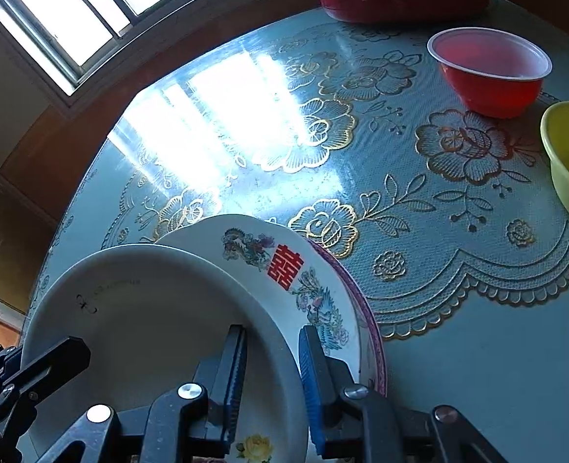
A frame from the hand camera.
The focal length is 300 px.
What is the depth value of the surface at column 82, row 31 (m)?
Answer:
It's roughly 1.087 m from the lens.
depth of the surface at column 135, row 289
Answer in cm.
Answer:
About 13.1 cm from the camera.
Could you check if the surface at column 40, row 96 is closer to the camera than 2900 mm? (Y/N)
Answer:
Y.
